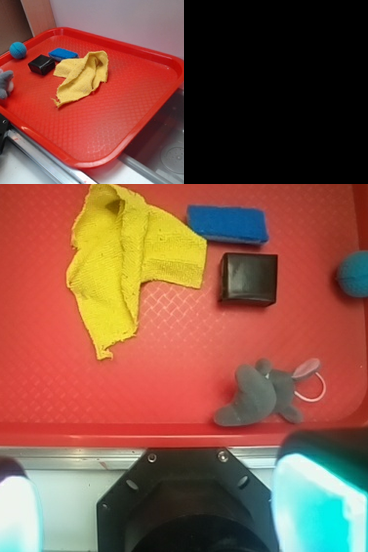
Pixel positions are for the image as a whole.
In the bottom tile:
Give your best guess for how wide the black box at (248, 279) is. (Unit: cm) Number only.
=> 4.8
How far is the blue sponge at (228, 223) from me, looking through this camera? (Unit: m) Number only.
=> 0.282
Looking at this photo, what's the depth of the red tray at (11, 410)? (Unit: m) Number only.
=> 0.289
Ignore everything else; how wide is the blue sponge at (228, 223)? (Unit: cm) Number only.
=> 3.1
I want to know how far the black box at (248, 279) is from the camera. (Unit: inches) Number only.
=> 10.8
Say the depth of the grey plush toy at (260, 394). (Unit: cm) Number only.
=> 24.2
